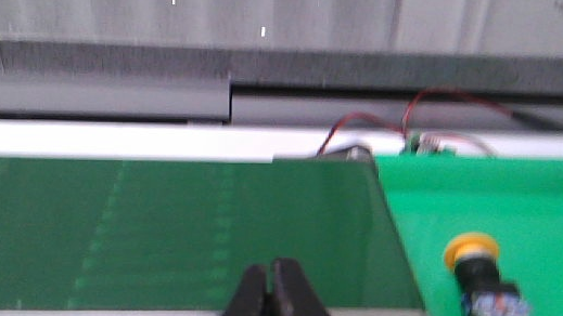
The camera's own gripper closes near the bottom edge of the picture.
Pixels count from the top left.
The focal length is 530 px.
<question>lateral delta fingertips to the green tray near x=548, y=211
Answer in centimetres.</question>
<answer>24 to the right</answer>
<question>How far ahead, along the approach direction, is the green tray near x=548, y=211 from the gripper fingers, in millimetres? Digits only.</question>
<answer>328</answer>
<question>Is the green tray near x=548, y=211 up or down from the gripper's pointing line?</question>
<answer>down</answer>
